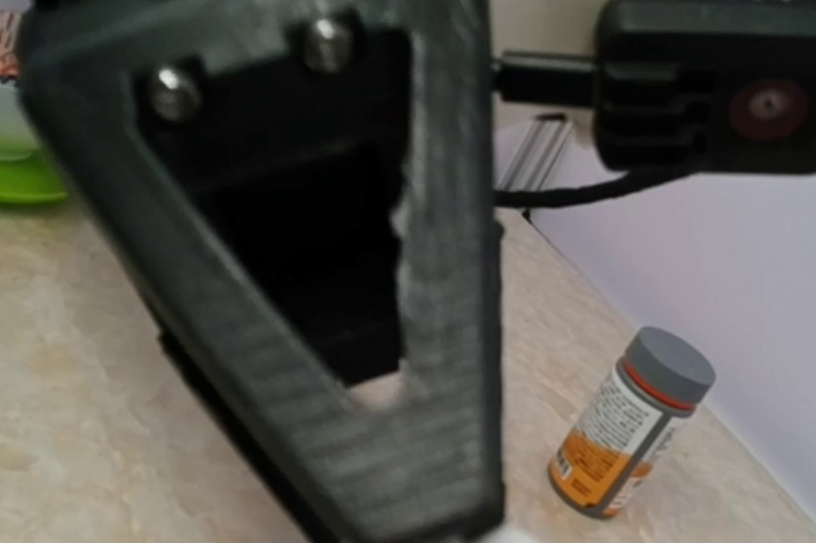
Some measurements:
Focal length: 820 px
- Would a ruler show the grey-capped orange bottle @ (662, 378) as wider than 100 mm?
- no
- What size is the grey-capped orange bottle @ (662, 378) along its longest edge in millimetres?
- approx. 115 mm
- the depth at the grey-capped orange bottle @ (662, 378) in millimetres?
- approx. 430 mm
